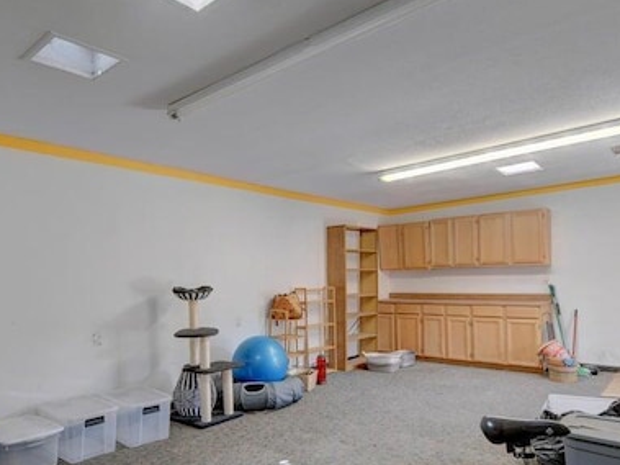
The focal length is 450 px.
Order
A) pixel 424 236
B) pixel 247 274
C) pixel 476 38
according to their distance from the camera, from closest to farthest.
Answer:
pixel 476 38, pixel 247 274, pixel 424 236

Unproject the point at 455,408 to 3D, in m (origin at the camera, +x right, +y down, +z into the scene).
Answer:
(1.52, 1.83, 4.43)

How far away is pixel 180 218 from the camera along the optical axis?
524cm

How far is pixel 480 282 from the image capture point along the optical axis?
7141mm

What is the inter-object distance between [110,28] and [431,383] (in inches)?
198

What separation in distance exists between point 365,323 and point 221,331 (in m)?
2.96

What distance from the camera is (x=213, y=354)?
544 cm

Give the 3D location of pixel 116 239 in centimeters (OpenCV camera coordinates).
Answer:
(-196, 10, 466)

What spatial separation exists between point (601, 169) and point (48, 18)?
5873 millimetres

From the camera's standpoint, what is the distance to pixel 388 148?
15.0 ft

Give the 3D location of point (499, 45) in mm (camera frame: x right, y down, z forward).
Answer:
(1068, -1034, 2588)

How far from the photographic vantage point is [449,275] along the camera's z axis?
750cm

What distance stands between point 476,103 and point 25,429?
4.14 metres

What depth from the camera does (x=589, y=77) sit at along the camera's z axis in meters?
3.00

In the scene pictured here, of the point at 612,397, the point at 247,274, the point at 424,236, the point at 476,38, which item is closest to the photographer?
the point at 476,38

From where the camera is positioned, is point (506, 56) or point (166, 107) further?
point (166, 107)

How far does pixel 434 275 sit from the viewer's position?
7672 millimetres

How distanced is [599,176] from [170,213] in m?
5.51

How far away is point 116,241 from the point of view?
15.3 ft

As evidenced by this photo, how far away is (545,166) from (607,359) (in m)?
2.91

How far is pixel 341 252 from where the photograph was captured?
6941 mm

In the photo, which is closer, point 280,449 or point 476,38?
point 476,38

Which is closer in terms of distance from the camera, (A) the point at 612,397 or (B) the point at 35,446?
(B) the point at 35,446
